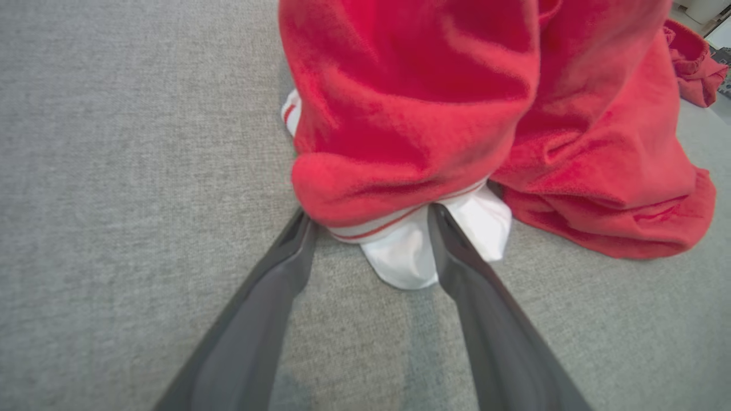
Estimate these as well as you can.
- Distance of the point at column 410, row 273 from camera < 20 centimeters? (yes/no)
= Yes.
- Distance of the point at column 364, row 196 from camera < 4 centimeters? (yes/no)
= No.
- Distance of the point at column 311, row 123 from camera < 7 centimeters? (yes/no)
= No.
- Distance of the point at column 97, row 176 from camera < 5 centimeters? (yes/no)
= No.
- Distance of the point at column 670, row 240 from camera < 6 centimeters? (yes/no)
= No.
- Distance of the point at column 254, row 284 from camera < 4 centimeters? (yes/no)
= No.
